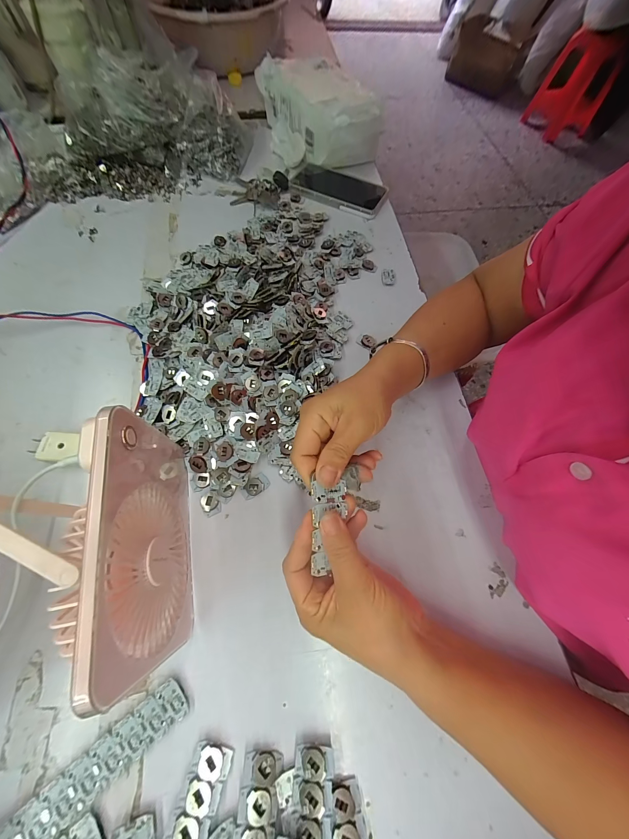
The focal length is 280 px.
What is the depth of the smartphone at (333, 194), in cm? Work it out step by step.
Edge pixels: (294, 176), (382, 204)
Real span parallel to the image plane: about 16.4 cm
Span in the image = sqrt((382 - 294)^2 + (204 - 176)^2) = 92 px
Distance from the camera = focal length * real span / span in the image = 280 * 16.4 / 92 = 49.9 cm
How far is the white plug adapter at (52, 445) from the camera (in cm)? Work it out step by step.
Edge pixels: (30, 450), (78, 453)
Real span parallel to the image plane: about 5.2 cm
Span in the image = sqrt((78 - 30)^2 + (453 - 450)^2) = 48 px
Distance from the camera = focal length * real span / span in the image = 280 * 5.2 / 48 = 30.3 cm
